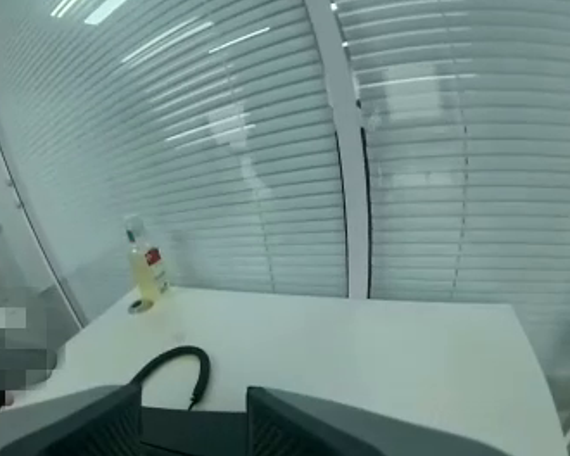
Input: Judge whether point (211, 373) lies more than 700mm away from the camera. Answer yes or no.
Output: No.
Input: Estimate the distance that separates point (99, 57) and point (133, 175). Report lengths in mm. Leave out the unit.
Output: 282
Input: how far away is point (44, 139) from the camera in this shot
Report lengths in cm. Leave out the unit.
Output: 53.9
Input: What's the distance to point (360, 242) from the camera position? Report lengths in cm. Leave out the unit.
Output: 42.6
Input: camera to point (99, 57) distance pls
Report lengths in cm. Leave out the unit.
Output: 43.1
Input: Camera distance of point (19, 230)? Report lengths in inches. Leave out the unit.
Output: 28.4
